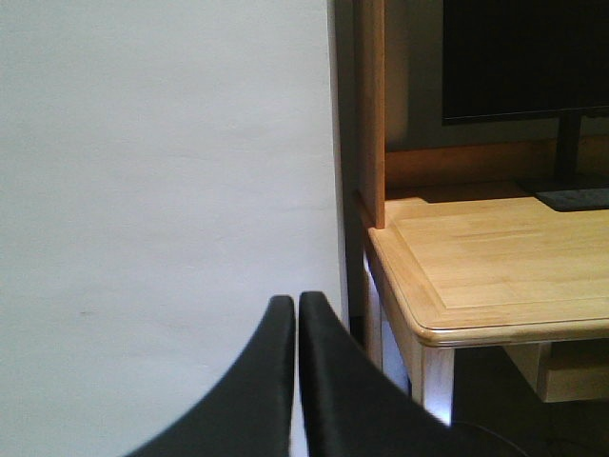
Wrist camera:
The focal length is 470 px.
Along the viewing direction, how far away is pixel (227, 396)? About 7.5 cm.
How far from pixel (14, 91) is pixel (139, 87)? About 18.7 cm.
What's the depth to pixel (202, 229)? About 79.9 cm.
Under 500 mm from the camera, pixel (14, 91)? No.
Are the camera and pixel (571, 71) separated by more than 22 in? Yes.
